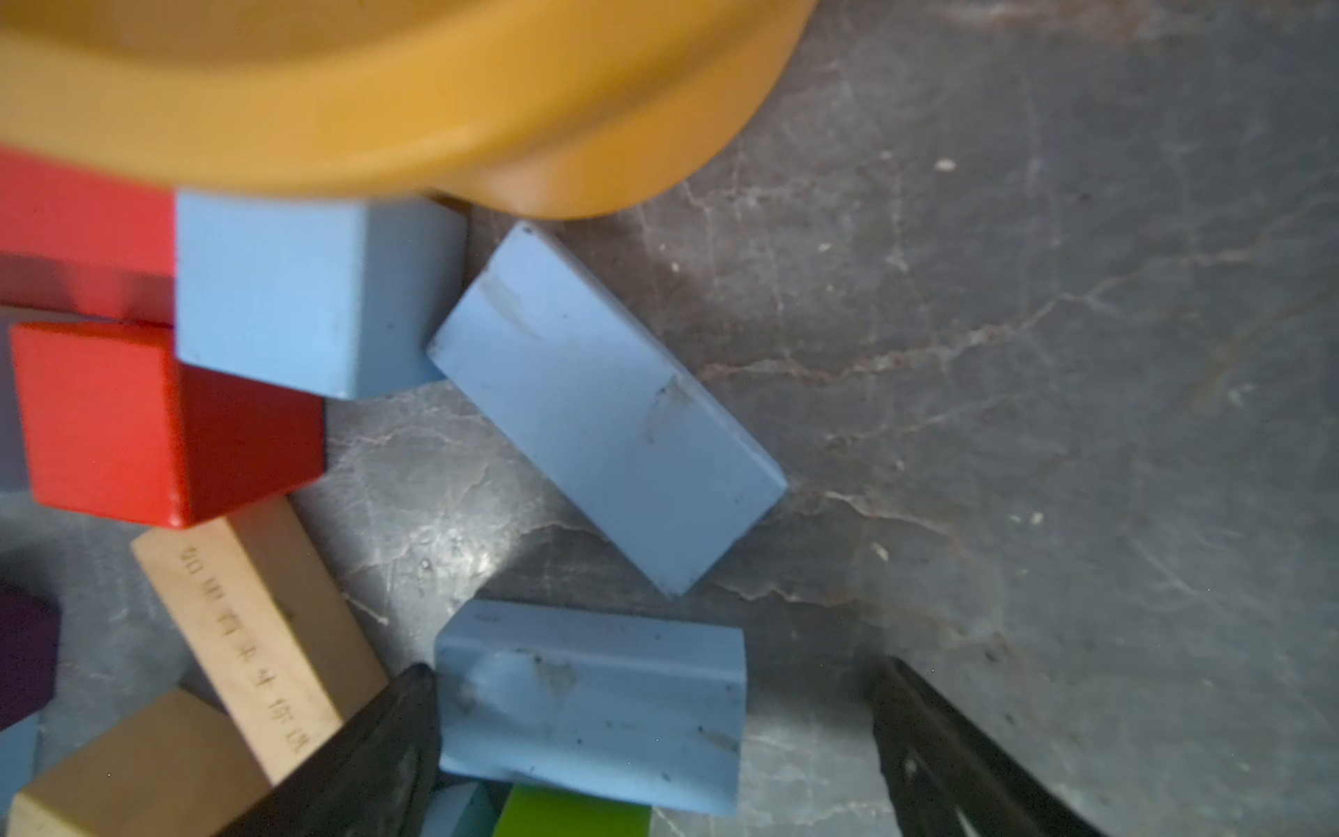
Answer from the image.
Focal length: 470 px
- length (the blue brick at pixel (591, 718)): 2.3 inches
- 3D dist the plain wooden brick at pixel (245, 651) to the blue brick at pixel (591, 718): 2.9 inches
